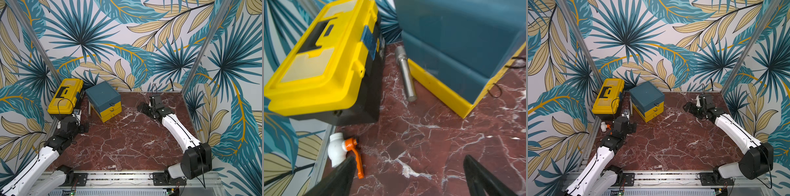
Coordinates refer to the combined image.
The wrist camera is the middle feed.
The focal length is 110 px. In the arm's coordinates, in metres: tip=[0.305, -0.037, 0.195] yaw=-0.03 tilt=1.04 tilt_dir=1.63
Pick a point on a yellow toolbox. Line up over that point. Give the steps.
Yellow toolbox: pixel (323, 64)
Spot straight below the gripper: (420, 166)
Error right in the image ≈ -0.159 m
Error up in the image ≈ 0.147 m
Image right, in the arm's axes = (cos(yaw), sin(yaw)) = (cos(-0.03), sin(-0.03)) = (1.000, -0.030)
Image up, in the arm's axes = (-sin(yaw), cos(yaw)) = (0.030, 1.000)
Move = error right * image right + error up * image up = -0.159 * (1.000, -0.030) + 0.147 * (0.030, 1.000) = (-0.155, 0.152) m
New position = tip + move = (0.305, -0.037) + (-0.155, 0.152) = (0.150, 0.115) m
Distance to move = sqrt((-0.155)^2 + 0.152^2) = 0.217 m
Lined up before moving (within 0.02 m)? 0.217 >= 0.02, so no
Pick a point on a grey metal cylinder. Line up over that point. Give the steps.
Grey metal cylinder: pixel (406, 74)
Spot straight below the gripper: (420, 166)
Error right in the image ≈ -0.030 m
Error up in the image ≈ 0.235 m
Image right, in the arm's axes = (cos(yaw), sin(yaw)) = (cos(-0.03), sin(-0.03)) = (1.000, -0.030)
Image up, in the arm's axes = (-sin(yaw), cos(yaw)) = (0.030, 1.000)
Move = error right * image right + error up * image up = -0.030 * (1.000, -0.030) + 0.235 * (0.030, 1.000) = (-0.023, 0.236) m
New position = tip + move = (0.305, -0.037) + (-0.023, 0.236) = (0.282, 0.199) m
Distance to move = sqrt((-0.023)^2 + 0.236^2) = 0.237 m
Lined up before moving (within 0.02 m)? 0.237 >= 0.02, so no
